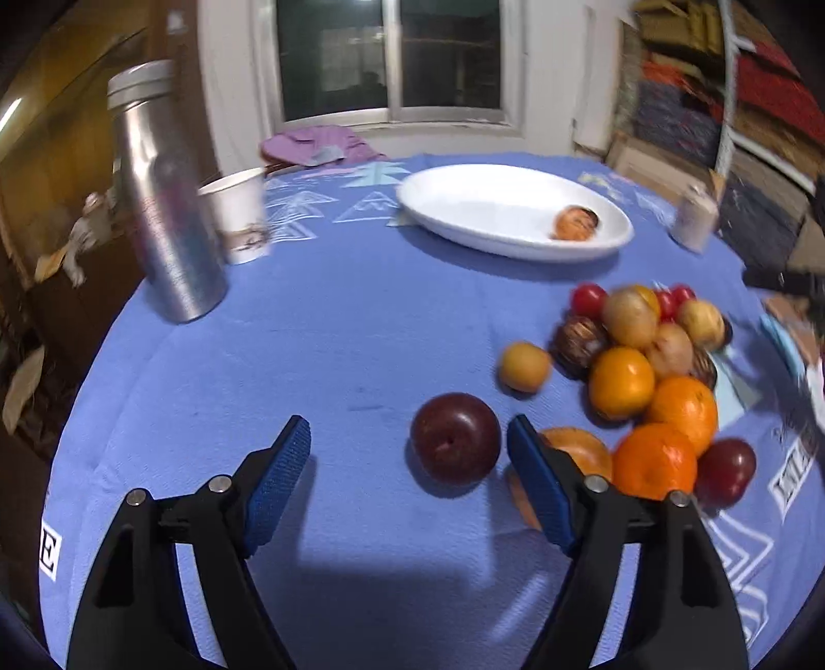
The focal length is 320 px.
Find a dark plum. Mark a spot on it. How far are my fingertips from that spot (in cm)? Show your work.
Where the fingertips would meet: at (407, 422), depth ≈ 13.1 cm
Dark plum: at (455, 438), depth ≈ 11.1 cm
Forward = object depth − fingertip depth = 11.1 − 13.1 = -2.0 cm
Right of the fingertips ≈ 1.8 cm
Down from the fingertips ≈ 0.1 cm
Straight-line distance = √(forward² + right² + down²) = √((-2.0)² + 1.8² + 0.1²) = 2.7 cm
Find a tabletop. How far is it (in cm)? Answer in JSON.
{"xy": [320, 330], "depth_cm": 20.7}
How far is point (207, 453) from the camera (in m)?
0.139
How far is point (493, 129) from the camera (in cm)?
118.5
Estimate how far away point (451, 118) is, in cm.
121.8
